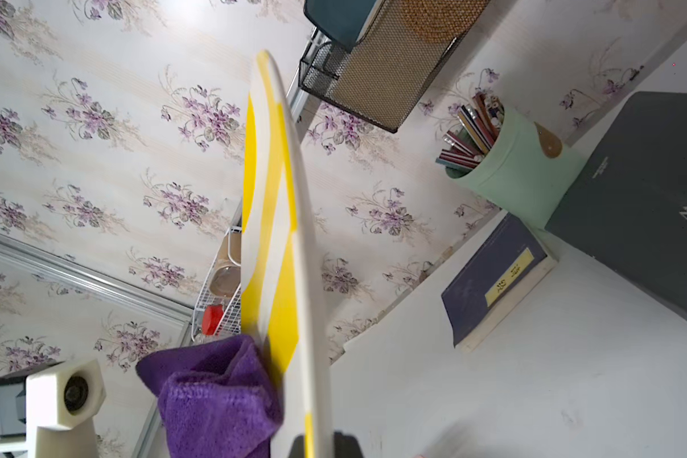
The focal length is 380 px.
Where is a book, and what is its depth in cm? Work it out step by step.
Position in the image: (513, 261)
Endpoints: (451, 322), (534, 234)
Span in the image = sqrt((534 - 451)**2 + (322 - 234)**2) = 121 px
Actual span ~ 18.1 cm
Distance from the camera = focal length * actual span / span in the image = 380 * 18.1 / 121 = 56.8 cm
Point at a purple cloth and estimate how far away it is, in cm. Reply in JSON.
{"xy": [209, 383], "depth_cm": 17.7}
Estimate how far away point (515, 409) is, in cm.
47.1
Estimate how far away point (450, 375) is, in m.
0.602
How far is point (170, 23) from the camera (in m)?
0.572
